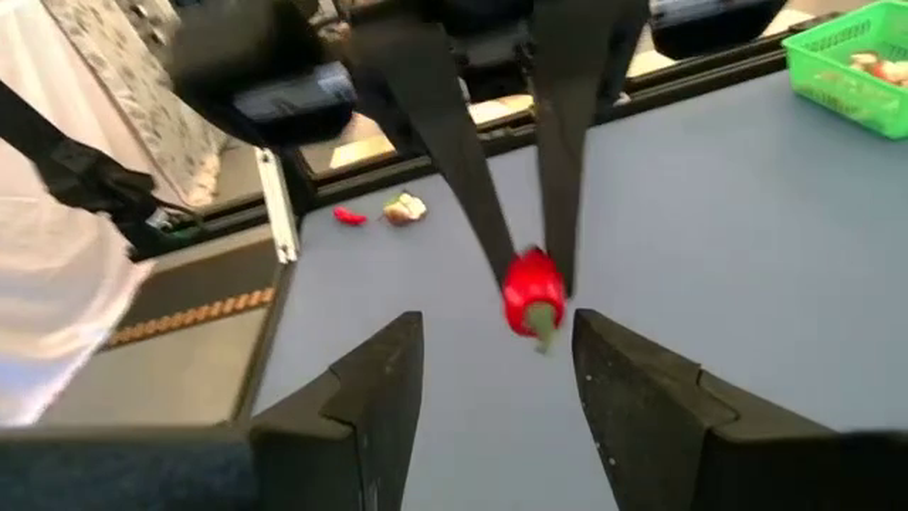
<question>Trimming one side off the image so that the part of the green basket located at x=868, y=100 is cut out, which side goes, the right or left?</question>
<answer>right</answer>
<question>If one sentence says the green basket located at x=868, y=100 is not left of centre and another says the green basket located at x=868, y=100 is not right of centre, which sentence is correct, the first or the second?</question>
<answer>the first</answer>
